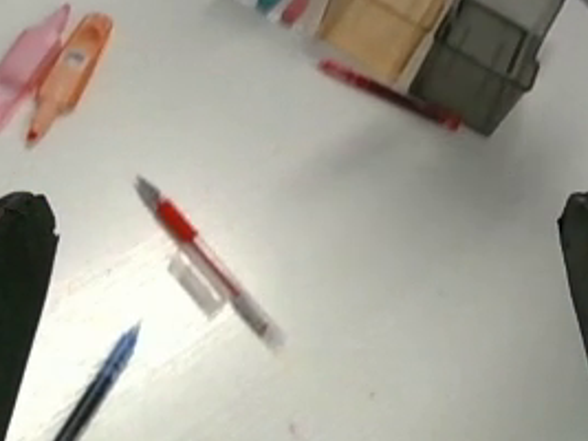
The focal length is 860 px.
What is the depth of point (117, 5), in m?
0.622
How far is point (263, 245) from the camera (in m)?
0.537
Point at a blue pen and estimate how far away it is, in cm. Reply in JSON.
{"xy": [120, 356], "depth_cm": 46.1}
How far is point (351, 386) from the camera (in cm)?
49.8
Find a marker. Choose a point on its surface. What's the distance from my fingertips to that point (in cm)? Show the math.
Where the fingertips would meet: pixel (304, 207), depth ≈ 14.9 cm
Marker: pixel (172, 221), depth ≈ 51.9 cm
Ahead = object depth - fingertip depth = 51.9 - 14.9 = 37.0 cm
Right of the fingertips ≈ -9.4 cm
Down from the fingertips ≈ 4.9 cm
Total distance = √(ahead² + right² + down²) = √(37.0² + (-9.4)² + 4.9²) = 38.5 cm
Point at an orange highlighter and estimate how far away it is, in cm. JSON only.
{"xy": [60, 91], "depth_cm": 54.6}
